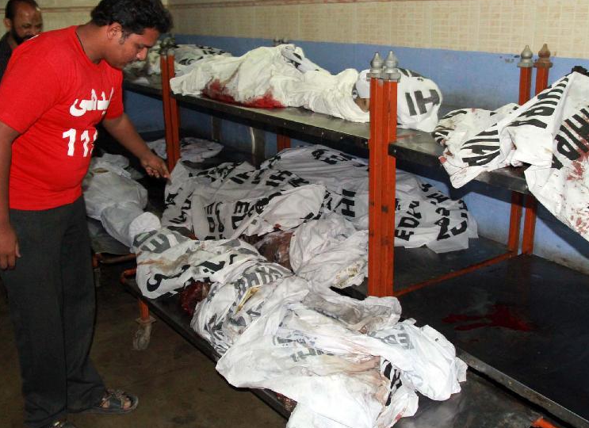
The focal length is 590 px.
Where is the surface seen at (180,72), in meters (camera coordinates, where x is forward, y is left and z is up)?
(4.30, 0.82, 1.02)

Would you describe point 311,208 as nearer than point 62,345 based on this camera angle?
No

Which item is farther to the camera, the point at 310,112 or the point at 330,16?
the point at 330,16

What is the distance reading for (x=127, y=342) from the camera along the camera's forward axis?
3.20m

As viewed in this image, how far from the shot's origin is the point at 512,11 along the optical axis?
2825 mm

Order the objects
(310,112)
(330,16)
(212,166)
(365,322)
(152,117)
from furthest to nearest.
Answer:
(152,117)
(212,166)
(330,16)
(310,112)
(365,322)

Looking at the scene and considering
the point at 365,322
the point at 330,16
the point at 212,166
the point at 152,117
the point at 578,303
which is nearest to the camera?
the point at 365,322

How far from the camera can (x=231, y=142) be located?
5.49 m

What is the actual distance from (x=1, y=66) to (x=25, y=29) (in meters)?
0.55

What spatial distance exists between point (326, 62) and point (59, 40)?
2.44 meters

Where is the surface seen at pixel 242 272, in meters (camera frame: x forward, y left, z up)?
(2.46, 0.21, -0.24)

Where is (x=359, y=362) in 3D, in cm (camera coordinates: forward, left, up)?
(197, -21, -49)

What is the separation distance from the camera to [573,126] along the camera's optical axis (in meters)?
1.80

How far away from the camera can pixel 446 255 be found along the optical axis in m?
3.13

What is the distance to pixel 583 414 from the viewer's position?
1868 millimetres

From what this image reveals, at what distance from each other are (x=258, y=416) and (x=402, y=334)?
2.93ft

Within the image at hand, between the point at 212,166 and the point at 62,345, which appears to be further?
the point at 212,166

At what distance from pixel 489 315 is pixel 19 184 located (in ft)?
6.23

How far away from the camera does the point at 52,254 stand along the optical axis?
86.4 inches

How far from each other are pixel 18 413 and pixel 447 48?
276 cm

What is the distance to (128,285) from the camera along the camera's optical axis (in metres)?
2.99

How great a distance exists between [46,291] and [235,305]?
2.24ft

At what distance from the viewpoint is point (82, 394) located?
8.35 feet
